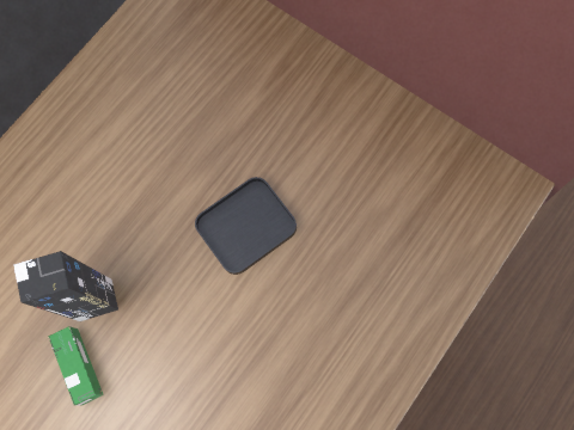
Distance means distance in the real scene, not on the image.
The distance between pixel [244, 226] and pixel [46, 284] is 11.0 inches.
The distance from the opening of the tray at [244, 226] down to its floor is 0.4 inches.
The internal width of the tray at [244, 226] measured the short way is 3.8 inches.
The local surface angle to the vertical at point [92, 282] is 0 deg.
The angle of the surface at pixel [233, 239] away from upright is 90 deg.
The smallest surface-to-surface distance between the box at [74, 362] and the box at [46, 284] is 0.4 inches.
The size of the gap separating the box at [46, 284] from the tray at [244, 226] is 5.1 inches.
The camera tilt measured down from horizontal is 74 deg.
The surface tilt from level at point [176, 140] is 0 deg.
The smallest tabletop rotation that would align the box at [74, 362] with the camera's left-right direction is 65 deg.
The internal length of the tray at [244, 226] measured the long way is 4.4 inches.
